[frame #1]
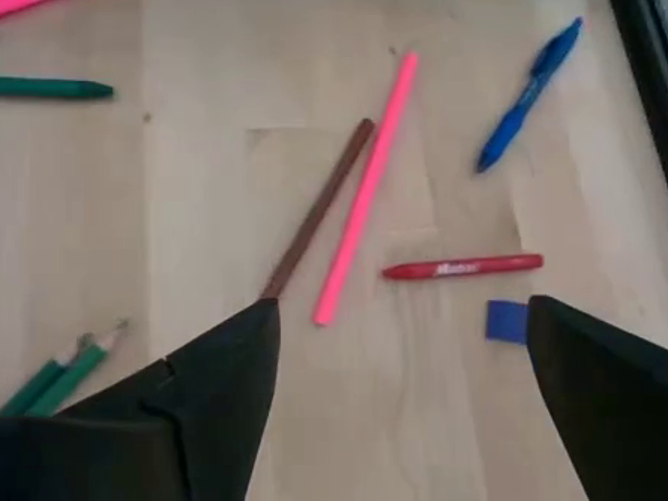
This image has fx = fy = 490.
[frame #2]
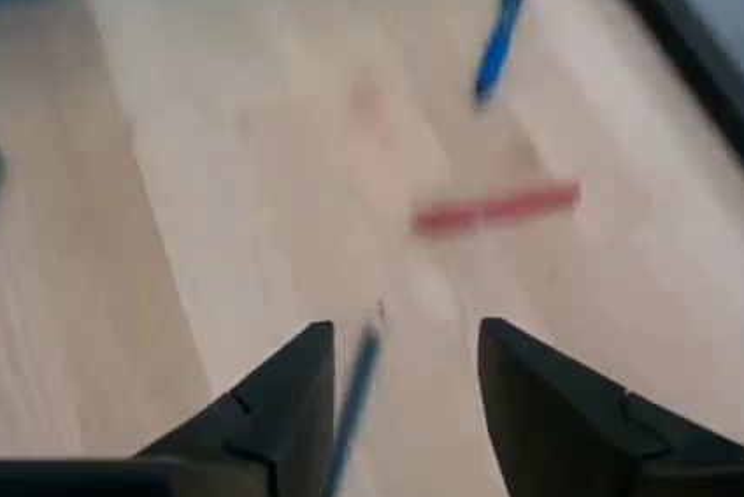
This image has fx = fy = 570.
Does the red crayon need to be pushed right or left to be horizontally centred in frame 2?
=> Left.
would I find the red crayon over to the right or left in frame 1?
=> Right.
